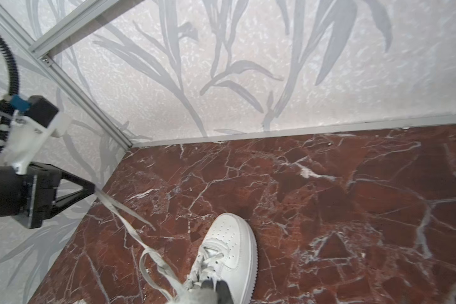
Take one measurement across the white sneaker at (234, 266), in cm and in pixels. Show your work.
Real size ≈ 10.4 cm
Opposite edges: (198, 251), (256, 276)
Size in pixels = √((256 − 198)² + (276 − 251)²) = 63 px
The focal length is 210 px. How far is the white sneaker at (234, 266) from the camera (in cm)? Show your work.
Distance from the camera = focal length × real size ÷ size in pixels = 210 × 10.4 ÷ 63 = 34.7 cm
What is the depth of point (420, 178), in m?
0.340
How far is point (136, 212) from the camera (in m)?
0.607
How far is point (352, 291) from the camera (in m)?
0.298
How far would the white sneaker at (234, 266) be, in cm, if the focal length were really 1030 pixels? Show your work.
Distance from the camera = focal length × real size ÷ size in pixels = 1030 × 10.4 ÷ 63 = 170.0 cm
